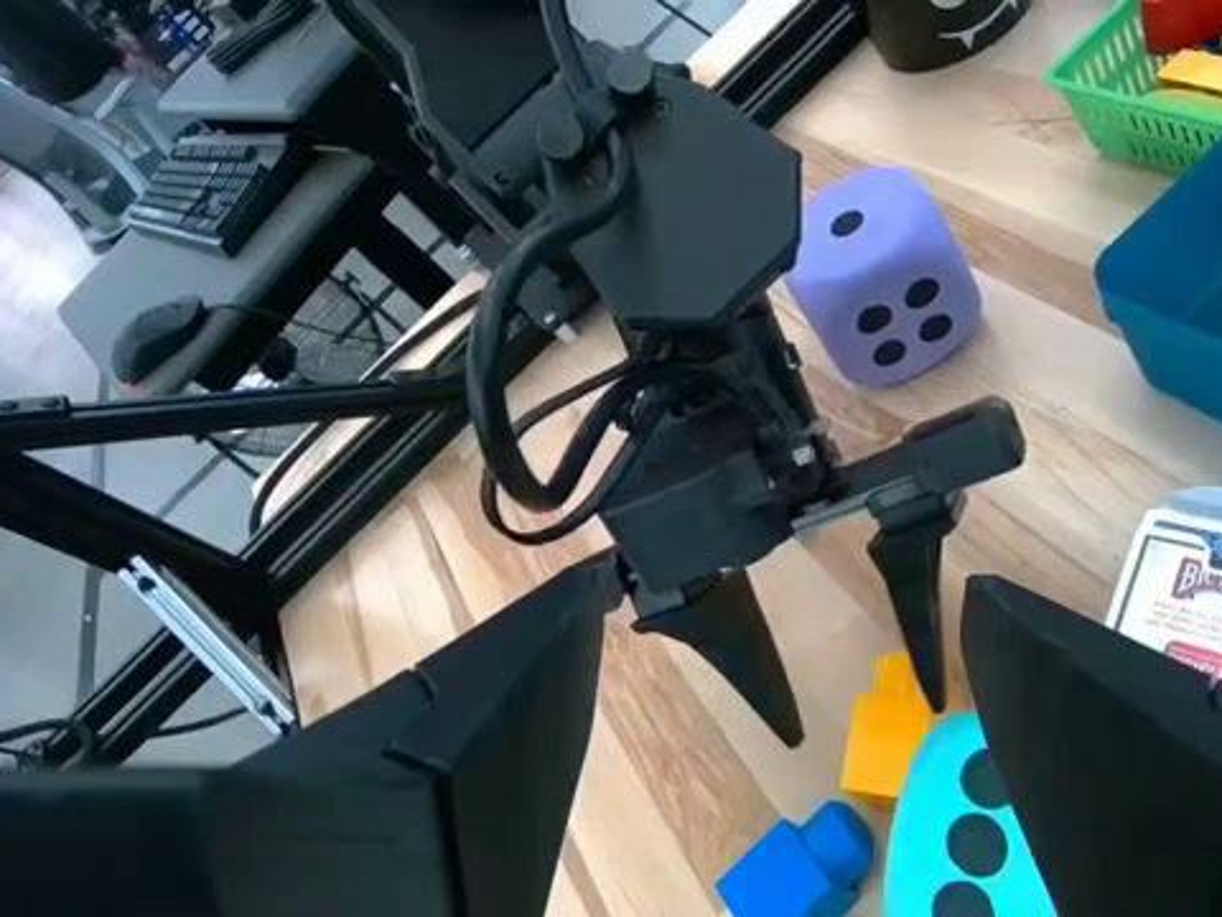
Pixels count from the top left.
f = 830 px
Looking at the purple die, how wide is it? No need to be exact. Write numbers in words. eight centimetres
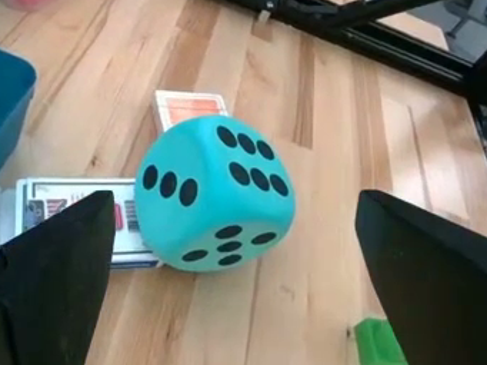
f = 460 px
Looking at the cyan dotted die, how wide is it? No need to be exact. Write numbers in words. ten centimetres
